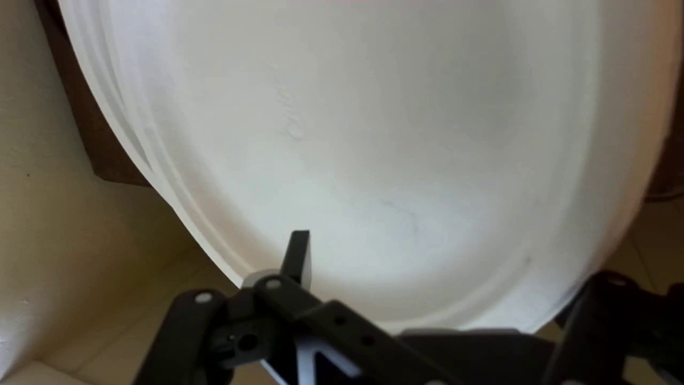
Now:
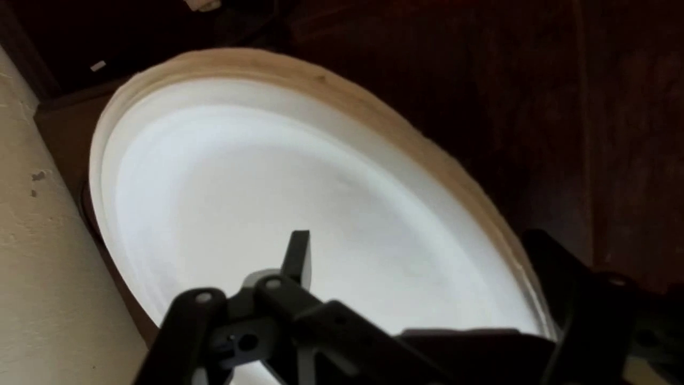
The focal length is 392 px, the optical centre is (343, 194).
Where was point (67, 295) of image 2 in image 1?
[3, 82]
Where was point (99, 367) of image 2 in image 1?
[36, 177]
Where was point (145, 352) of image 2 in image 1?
[91, 182]
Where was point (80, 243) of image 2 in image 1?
[25, 28]
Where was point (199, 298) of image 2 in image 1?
on the gripper
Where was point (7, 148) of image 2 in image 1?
out of view
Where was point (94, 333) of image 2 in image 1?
[33, 138]
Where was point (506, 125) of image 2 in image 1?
out of view
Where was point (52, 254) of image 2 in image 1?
out of view
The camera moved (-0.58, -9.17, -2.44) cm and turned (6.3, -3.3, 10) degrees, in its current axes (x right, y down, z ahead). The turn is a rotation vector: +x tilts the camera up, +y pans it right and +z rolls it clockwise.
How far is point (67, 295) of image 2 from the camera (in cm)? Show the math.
Same point in image 1: (3, 82)
Lens distortion: small
Corrected for the turn = (3, 82) rotated by (-6.3, 3.3, -10) degrees = (36, 186)
Shift in y = 186 - 295 = -109 px
Pixels from centre = 186 - 194 = -8 px
Depth = (focal length * move down - pixels from centre * move ahead) / shift = (392 * (-9.17) - (-8) * (-2.44)) / (-109) = (-3594.64 - 19.52) / (-109) = -3614.16 / (-109) = 33.2 cm
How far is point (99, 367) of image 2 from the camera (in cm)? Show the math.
Same point in image 1: (36, 177)
Lens distortion: small
Corrected for the turn = (36, 177) rotated by (-6.3, 3.3, -10) degrees = (74, 270)
Shift in y = 270 - 367 = -97 px
Pixels from centre = 270 - 194 = 76 px
Depth = (focal length * move down - pixels from centre * move ahead) / shift = (392 * (-9.17) - 76 * (-2.44)) / (-97) = (-3594.64 - (-185.44)) / (-97) = -3409.2 / (-97) = 35.1 cm
